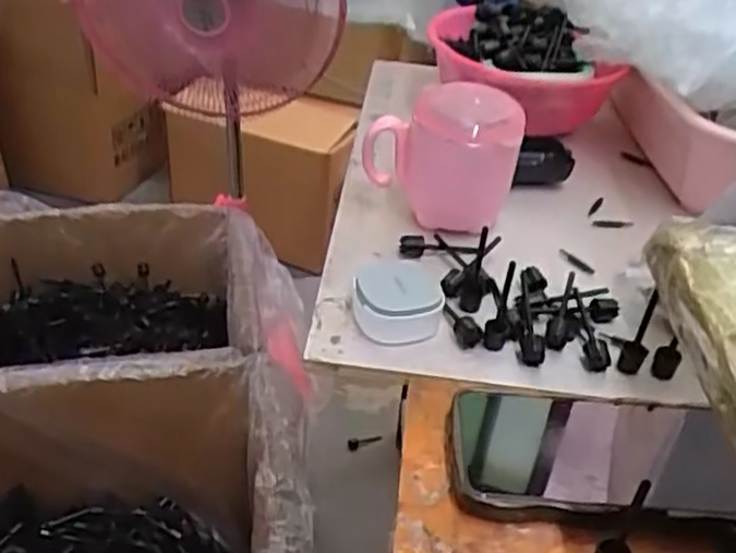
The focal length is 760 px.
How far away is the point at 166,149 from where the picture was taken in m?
1.775

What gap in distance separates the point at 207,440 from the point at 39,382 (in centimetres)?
18.3

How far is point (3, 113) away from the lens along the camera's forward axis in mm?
1917

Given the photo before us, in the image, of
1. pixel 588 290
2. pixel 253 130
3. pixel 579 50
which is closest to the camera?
pixel 588 290

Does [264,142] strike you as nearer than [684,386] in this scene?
No

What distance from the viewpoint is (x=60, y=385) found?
0.786m

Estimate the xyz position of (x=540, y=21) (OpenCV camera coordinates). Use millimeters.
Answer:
(153, -227, 678)

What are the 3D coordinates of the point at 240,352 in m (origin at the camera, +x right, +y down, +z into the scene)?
(-0.140, 0.084, 0.836)

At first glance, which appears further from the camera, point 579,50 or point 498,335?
point 579,50

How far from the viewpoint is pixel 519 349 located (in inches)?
18.71

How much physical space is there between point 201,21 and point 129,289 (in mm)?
380

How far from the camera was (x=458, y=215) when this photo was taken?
0.605 meters

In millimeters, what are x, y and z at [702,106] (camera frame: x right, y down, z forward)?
(256, -130, 583)

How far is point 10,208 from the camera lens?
3.476 feet

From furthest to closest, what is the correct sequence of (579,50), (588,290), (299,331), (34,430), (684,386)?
(299,331) > (34,430) > (579,50) > (588,290) > (684,386)

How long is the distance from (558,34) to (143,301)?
2.131 feet

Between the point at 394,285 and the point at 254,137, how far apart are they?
1208 millimetres

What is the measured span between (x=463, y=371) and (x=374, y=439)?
91.9 centimetres

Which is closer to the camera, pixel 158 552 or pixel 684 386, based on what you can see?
pixel 684 386

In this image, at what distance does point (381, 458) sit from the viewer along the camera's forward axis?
4.357ft

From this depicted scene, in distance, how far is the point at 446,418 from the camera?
414 mm

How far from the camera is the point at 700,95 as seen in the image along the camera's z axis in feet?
1.866

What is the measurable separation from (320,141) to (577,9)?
3.220 ft
